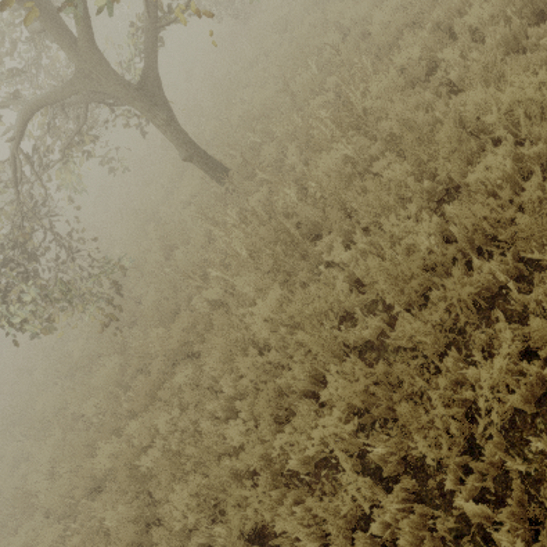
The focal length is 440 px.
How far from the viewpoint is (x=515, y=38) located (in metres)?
5.44

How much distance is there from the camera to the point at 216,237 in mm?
8676

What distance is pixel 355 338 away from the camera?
198 inches

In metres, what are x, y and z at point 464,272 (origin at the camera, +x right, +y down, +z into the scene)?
(1.90, -0.01, 4.19)

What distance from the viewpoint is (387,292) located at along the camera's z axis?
477 centimetres

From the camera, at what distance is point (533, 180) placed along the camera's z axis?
3878 mm

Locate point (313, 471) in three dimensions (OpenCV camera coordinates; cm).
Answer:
(45, 221, 469)

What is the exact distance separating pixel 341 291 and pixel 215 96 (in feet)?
33.4

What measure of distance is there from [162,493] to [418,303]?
4.51 m

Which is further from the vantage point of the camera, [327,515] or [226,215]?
[226,215]

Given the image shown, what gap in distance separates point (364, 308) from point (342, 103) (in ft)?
14.9

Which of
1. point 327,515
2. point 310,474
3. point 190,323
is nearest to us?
point 327,515

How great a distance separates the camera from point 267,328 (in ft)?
20.0

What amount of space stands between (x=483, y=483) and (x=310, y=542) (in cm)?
181

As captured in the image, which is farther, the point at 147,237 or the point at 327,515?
the point at 147,237

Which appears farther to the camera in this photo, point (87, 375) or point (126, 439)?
point (87, 375)

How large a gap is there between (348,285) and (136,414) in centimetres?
546

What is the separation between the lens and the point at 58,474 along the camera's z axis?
9.45 m

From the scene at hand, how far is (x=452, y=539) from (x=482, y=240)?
275 cm

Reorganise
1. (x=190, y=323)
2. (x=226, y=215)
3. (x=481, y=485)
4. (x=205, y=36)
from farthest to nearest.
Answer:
(x=205, y=36), (x=226, y=215), (x=190, y=323), (x=481, y=485)

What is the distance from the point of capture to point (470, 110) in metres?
5.08

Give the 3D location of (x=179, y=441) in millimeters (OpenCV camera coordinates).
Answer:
(-1400, 2567, 6723)

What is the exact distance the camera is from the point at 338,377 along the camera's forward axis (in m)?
4.56
